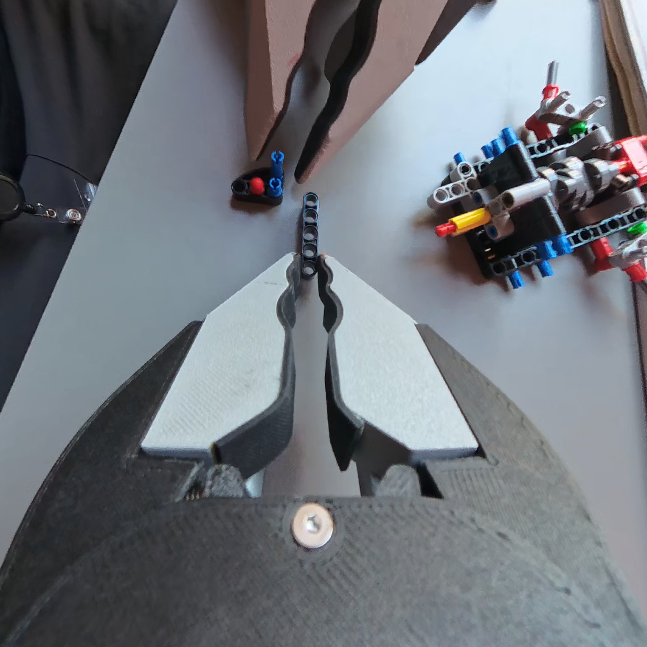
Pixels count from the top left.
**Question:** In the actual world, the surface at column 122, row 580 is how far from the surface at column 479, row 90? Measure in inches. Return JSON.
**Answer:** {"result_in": 9.2}

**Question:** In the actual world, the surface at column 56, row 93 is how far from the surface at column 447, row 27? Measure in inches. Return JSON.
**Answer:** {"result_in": 12.1}

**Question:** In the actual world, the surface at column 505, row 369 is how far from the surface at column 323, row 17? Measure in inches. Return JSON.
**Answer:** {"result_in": 8.0}

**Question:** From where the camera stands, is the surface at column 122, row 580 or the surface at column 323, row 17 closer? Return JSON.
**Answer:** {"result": "surface at column 122, row 580"}

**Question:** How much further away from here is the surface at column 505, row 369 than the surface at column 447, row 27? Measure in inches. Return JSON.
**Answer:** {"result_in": 1.8}

